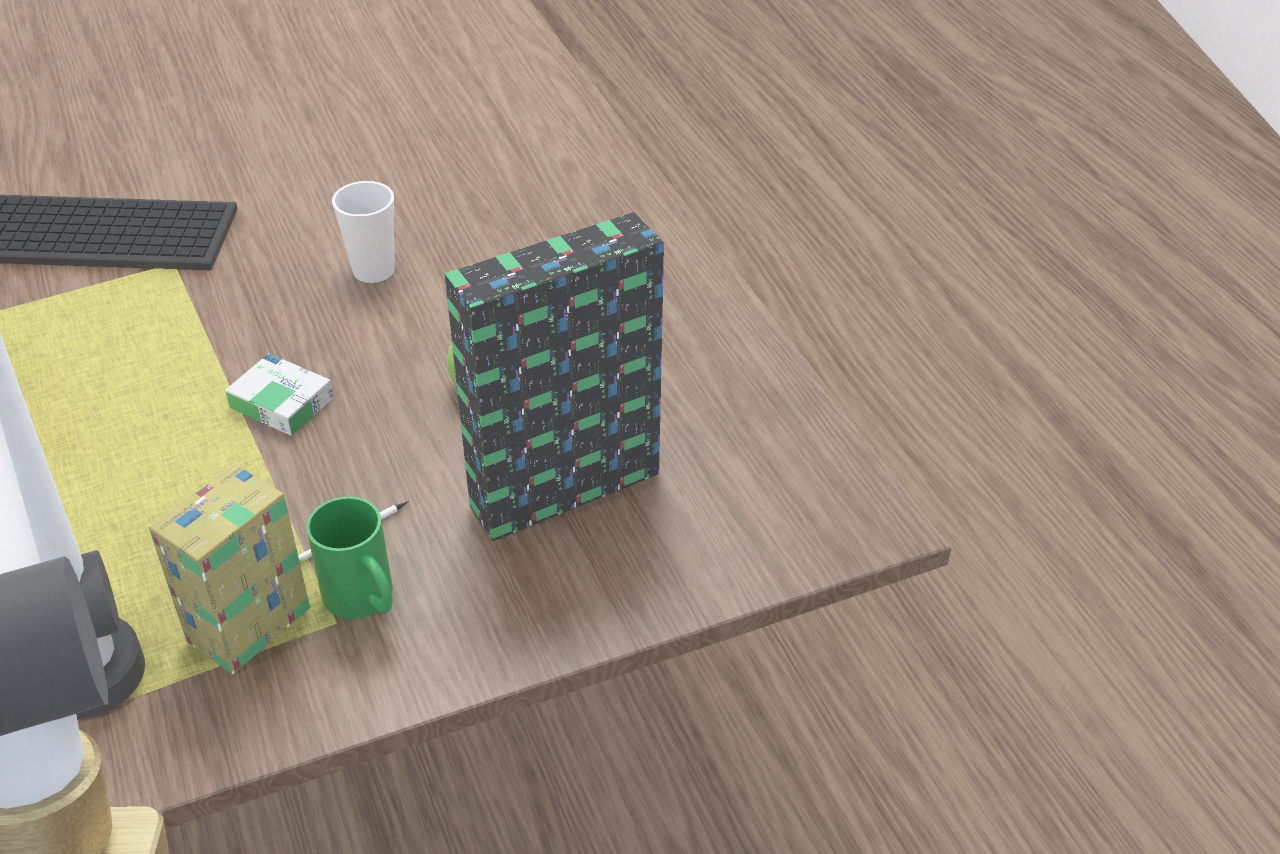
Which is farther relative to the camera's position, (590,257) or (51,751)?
(590,257)

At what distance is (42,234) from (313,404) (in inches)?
19.55

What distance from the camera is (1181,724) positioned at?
222.8 cm

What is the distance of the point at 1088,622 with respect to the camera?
7.780 ft

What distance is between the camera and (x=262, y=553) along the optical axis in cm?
131.0

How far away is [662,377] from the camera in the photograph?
1.656 metres

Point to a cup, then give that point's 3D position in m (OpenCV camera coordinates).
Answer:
[367,228], at (-0.320, -0.233, 1.714)

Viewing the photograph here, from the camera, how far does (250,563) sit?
1.301 metres

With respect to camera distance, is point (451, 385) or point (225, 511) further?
point (451, 385)

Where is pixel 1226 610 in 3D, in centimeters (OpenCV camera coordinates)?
(96.2, 30.1, 239.1)

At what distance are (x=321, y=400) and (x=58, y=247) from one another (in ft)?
1.498

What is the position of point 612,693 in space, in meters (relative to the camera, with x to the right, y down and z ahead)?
(-0.043, 0.414, 2.264)

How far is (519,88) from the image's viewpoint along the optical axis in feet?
6.932

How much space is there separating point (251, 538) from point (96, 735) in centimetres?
22.7

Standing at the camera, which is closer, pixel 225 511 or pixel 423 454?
pixel 225 511

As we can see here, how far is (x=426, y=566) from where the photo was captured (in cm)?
144.8

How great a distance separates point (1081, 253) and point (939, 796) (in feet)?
4.649

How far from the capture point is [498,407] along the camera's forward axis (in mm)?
1358
